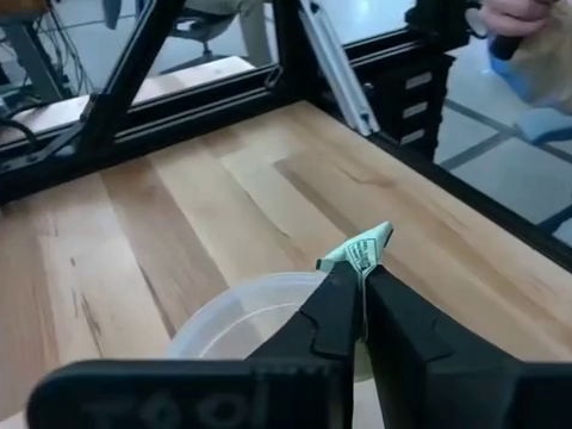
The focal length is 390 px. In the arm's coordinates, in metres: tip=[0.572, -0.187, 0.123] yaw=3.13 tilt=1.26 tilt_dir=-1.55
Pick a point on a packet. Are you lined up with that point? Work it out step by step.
Packet: pixel (370, 238)
Where the gripper would land, going straight down: below the image
Error right in the image ≈ 0.003 m
Error up in the image ≈ 0.012 m
Image right, in the arm's axes = (cos(yaw), sin(yaw)) = (cos(3.13), sin(3.13)) = (-1.000, 0.012)
Image up, in the arm's axes = (-sin(yaw), cos(yaw)) = (-0.012, -1.000)
Move = error right × image right + error up × image up = 0.003 × (-1.000, 0.012) + 0.012 × (-0.012, -1.000) = (-0.003, -0.012) m
Target = tip + move = (0.572, -0.187) + (-0.003, -0.012) = (0.569, -0.199) m
Distance to move = √((-0.003)² + (-0.012)²) = 0.012 m
Lined up (within 0.02 m)? 0.012 < 0.02, so yes
